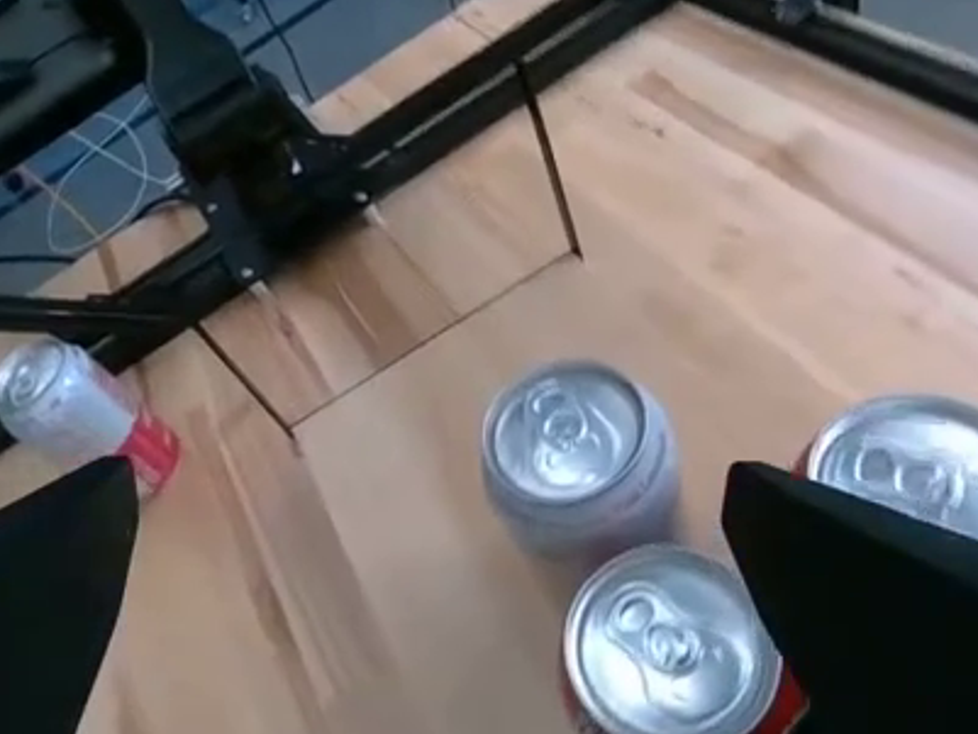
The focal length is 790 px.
If we only count the gripper's forward direction, how far is the placed can seen at 581,476 from the fingertips?
126 millimetres.
Teleop check — nudging the hand 49 millimetres forward, would it still be short of the silver-topped can seen at 915,452?
Yes.
Which side of the fingers is the placed can seen at 581,476 on, and how far over?
54 millimetres to the right.
